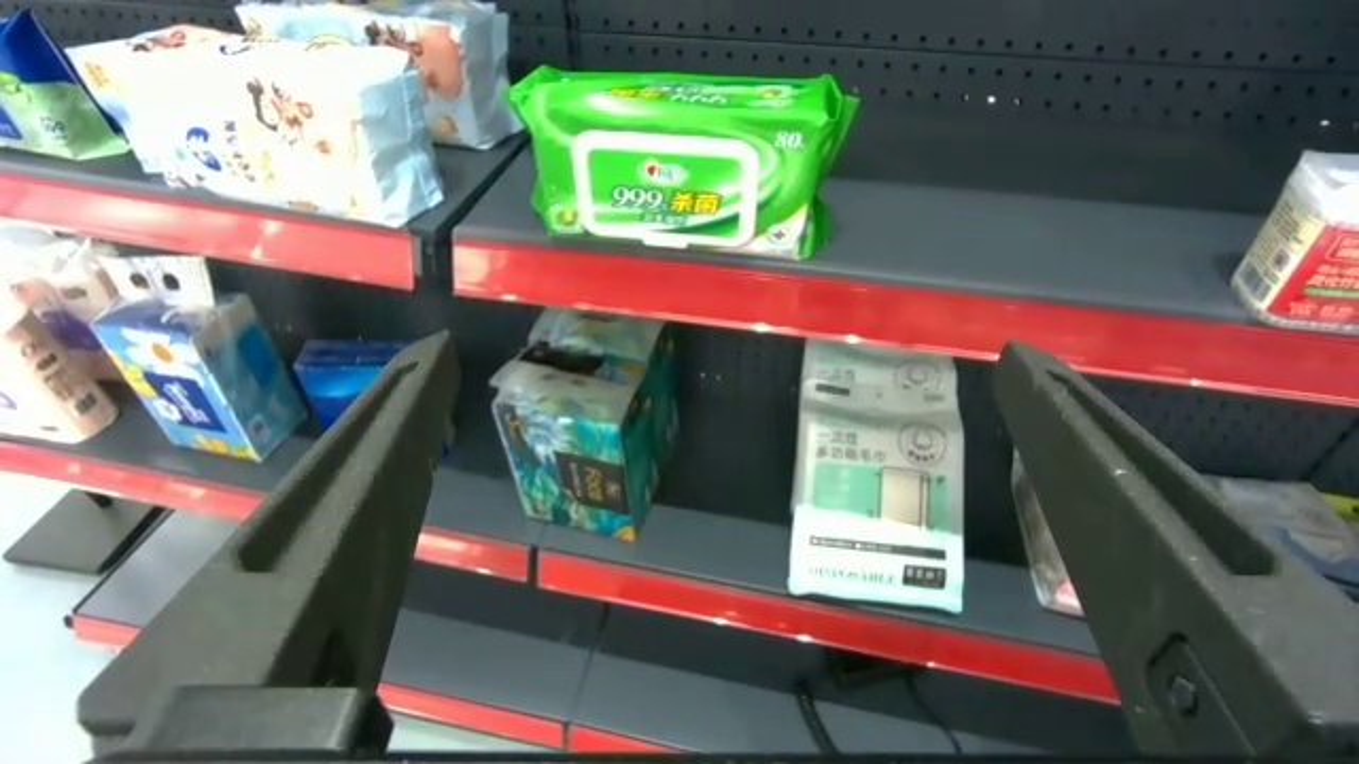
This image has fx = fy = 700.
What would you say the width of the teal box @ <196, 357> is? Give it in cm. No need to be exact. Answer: It's about 16 centimeters across.
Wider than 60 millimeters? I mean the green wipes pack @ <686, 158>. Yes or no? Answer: yes
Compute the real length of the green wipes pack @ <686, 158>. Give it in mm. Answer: Estimated 179 millimeters.
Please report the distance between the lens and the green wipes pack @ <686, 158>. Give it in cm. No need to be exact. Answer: It's roughly 42 centimeters from the lens.
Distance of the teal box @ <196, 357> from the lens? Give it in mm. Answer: Roughly 705 millimeters from the viewpoint.
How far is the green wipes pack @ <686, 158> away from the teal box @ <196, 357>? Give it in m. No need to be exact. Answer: They're about 0.58 meters apart.
